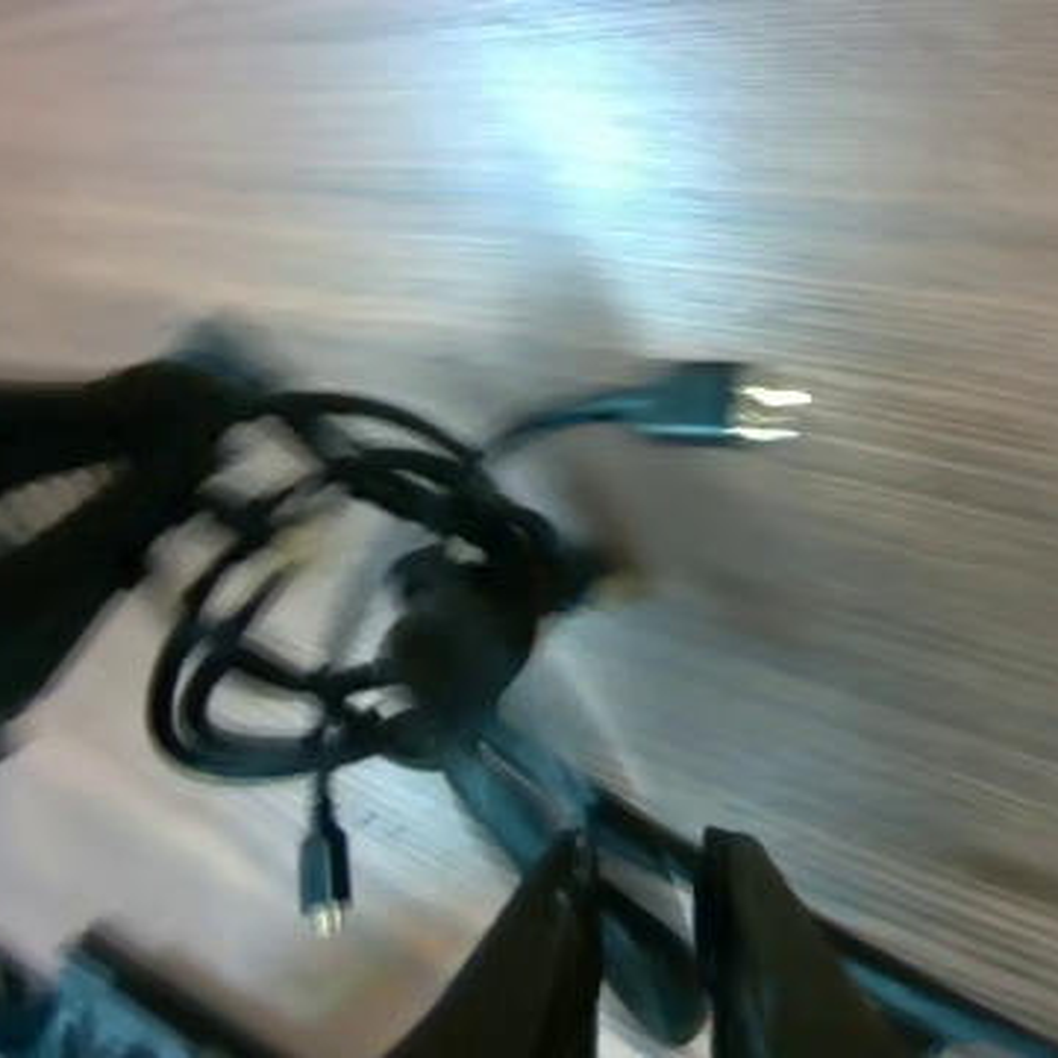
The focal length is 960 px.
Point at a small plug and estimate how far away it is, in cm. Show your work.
Location: (706, 407)
Endpoints: (717, 362), (717, 445)
Span in pixels = 445 − 362 = 83 px
True span ≈ 2.5 cm
Distance = focal length × true span ÷ span in pixels = 960 × 2.5 ÷ 83 = 28.9 cm
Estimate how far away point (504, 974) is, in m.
0.065
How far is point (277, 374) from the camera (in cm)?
37.5
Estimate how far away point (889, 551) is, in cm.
27.2
